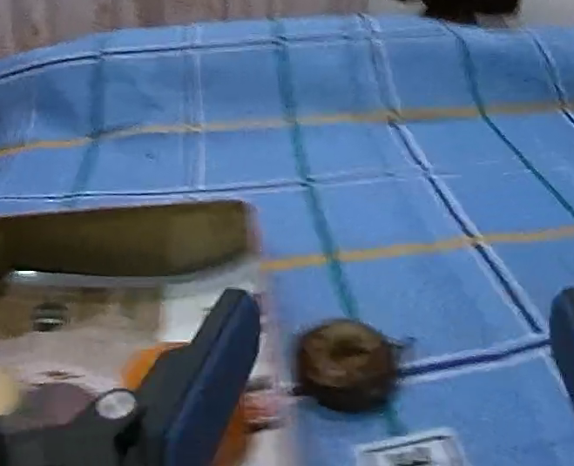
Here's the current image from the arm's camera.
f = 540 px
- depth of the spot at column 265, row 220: 31.0 cm
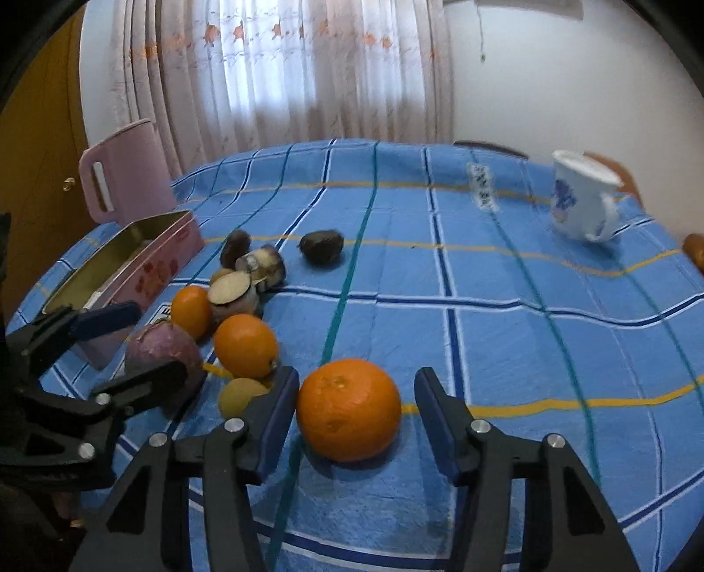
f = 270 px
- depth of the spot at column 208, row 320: 17.3 cm
